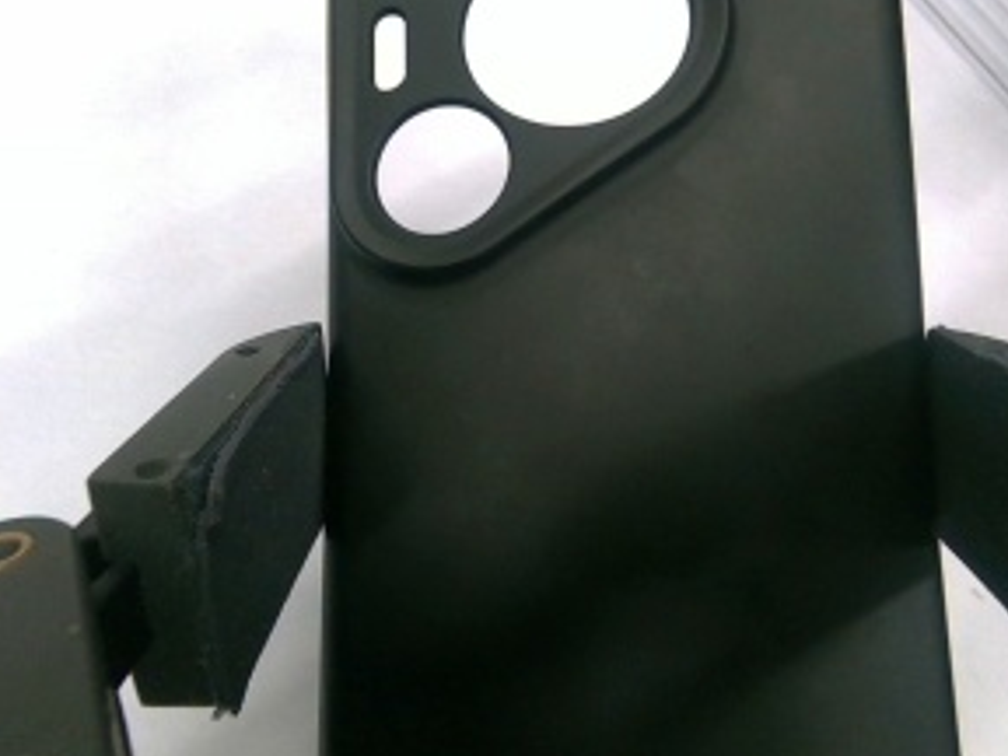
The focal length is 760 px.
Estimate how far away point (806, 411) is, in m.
0.09
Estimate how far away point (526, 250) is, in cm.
9.6
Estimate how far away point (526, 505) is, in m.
0.09
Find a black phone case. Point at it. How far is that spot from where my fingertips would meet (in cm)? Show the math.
Where the fingertips would meet: pixel (610, 374), depth: about 11.2 cm
Black phone case: pixel (631, 558), depth: about 9.2 cm
Ahead = object depth - fingertip depth = 9.2 - 11.2 = -2.0 cm
Right of the fingertips: about 0.1 cm
Down from the fingertips: about 2.2 cm
Straight-line distance = sqrt(ahead^2 + right^2 + down^2) = sqrt((-2.0)^2 + 0.1^2 + 2.2^2) = 3.0 cm
